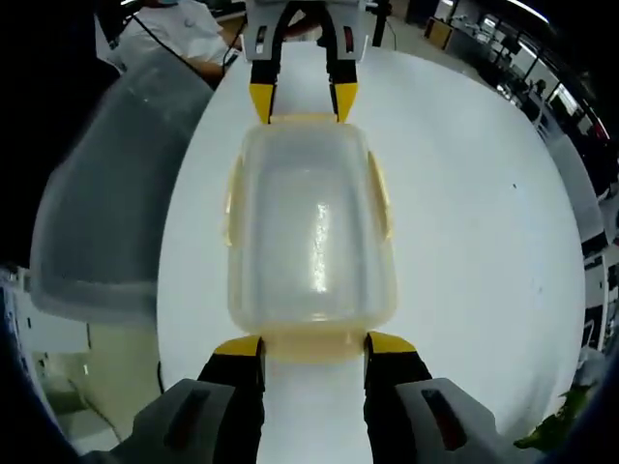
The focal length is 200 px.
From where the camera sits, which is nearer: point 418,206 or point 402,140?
point 418,206

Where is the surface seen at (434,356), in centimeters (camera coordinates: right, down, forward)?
(13.8, 13.4, 17.3)

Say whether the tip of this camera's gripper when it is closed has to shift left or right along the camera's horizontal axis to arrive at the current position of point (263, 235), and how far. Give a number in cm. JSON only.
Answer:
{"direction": "left", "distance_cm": 5.4}

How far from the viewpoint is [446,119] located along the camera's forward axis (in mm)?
284

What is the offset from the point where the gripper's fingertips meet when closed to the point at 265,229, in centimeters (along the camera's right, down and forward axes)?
(-5.2, -6.3, 4.9)

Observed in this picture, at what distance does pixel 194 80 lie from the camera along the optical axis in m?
0.262

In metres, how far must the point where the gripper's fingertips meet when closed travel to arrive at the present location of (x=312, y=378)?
0.096

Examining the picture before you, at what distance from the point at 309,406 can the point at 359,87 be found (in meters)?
0.483

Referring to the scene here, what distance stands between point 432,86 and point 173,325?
0.662 m

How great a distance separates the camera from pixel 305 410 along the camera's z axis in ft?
0.520

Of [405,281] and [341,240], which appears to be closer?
[341,240]

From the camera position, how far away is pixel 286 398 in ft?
0.534

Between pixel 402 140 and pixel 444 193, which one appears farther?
pixel 402 140

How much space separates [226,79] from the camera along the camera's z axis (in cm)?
31.2

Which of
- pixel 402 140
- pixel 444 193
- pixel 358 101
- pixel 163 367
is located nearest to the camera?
pixel 163 367

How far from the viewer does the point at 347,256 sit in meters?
0.170

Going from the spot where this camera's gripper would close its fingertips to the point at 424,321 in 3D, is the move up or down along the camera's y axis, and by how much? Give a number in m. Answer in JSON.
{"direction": "down", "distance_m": 0.035}

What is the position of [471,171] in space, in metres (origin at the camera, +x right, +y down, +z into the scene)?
(0.260, -0.109, 0.247)

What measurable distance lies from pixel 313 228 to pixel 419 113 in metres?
0.307

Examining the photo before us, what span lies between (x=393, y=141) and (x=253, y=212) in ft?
0.714

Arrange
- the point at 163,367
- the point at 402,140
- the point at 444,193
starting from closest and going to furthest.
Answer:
the point at 163,367, the point at 444,193, the point at 402,140

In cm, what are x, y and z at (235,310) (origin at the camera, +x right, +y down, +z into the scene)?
(-7.8, 7.3, 18.8)

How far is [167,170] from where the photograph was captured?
247 mm

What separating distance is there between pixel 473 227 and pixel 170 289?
1.299ft

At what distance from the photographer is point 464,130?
0.918ft

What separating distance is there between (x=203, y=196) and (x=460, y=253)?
1.084ft

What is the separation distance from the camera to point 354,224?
0.585 feet
